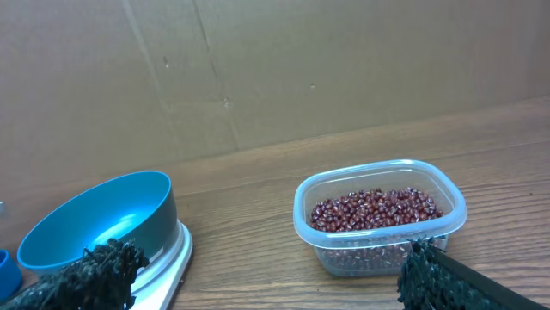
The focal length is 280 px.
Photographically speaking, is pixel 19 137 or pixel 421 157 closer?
pixel 421 157

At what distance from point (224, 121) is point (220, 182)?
0.16 metres

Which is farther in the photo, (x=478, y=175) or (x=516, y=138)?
(x=516, y=138)

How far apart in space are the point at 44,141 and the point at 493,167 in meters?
0.92

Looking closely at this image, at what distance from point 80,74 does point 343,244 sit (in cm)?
65.0

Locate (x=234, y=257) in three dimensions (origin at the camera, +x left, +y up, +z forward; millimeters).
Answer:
(49, -130, 351)

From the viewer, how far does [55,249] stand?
329mm

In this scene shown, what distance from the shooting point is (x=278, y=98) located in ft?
1.95

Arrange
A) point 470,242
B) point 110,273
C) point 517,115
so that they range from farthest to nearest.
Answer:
point 517,115 → point 470,242 → point 110,273

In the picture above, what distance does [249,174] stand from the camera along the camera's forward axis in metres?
0.54

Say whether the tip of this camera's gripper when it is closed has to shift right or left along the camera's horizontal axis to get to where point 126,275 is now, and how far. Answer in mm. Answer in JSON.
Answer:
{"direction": "left", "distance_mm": 47}

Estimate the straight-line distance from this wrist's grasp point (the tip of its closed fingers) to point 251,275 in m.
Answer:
0.25

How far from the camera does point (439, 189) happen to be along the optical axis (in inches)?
11.15

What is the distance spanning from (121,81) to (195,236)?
1.324ft

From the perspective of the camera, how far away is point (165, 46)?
0.57 meters

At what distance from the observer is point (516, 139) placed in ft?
1.42

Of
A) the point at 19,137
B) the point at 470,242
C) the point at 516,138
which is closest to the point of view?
the point at 470,242

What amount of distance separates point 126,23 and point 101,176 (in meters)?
0.38

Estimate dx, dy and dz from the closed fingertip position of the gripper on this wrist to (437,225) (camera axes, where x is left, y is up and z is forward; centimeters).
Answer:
(-13.6, -2.4, 13.3)

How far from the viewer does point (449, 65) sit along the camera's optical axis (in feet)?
1.75

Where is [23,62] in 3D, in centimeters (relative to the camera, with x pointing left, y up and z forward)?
(53.7, 19.7, 59.6)

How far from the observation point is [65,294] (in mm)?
64

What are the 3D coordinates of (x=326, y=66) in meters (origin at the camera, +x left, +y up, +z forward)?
(-0.107, 0.173, 0.556)

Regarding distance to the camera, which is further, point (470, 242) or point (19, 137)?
point (19, 137)

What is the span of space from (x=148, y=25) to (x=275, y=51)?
25.9 cm

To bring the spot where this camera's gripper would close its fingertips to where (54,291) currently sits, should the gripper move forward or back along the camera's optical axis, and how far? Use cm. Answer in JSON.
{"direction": "back", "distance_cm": 3.4}

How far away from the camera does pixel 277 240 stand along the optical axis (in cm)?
35.9
